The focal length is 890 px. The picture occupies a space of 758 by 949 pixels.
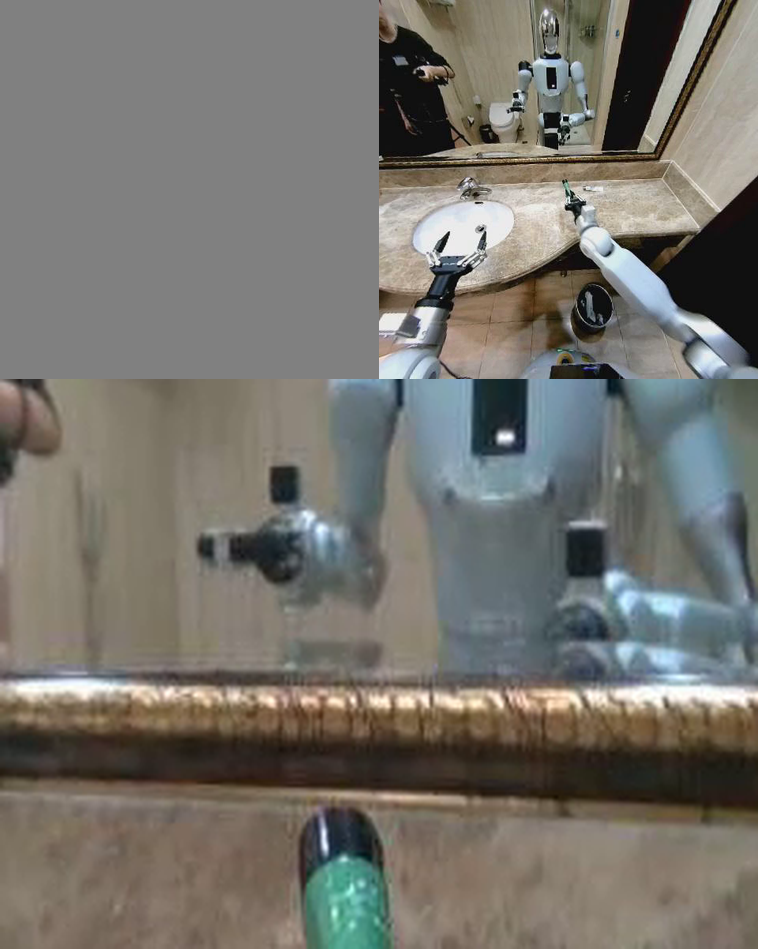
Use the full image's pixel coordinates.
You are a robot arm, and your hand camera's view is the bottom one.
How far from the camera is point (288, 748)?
0.497 meters

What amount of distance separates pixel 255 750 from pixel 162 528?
2.543 meters

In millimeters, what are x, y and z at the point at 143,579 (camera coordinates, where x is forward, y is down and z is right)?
(2801, -195, -751)

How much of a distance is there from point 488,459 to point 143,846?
32.52 inches

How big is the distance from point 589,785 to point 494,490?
805mm

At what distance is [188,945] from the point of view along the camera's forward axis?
525 mm

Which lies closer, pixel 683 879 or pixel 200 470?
pixel 683 879

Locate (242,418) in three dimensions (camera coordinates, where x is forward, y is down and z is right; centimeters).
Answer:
(297.9, -60.1, -45.9)

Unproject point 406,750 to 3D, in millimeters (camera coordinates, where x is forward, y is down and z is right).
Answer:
(482, 36, 14)

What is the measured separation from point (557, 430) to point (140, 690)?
0.860 meters

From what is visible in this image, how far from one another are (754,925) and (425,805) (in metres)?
0.174

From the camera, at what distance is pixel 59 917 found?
543 mm

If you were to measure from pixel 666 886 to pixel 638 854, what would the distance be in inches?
0.75

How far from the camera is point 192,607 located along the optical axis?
9.826 feet

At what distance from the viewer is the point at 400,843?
1.618 ft

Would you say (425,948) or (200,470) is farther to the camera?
(200,470)

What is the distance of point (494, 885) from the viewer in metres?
0.485

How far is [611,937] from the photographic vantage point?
474 mm

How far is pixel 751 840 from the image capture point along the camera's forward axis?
45.8 cm

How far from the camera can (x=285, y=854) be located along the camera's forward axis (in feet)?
1.669
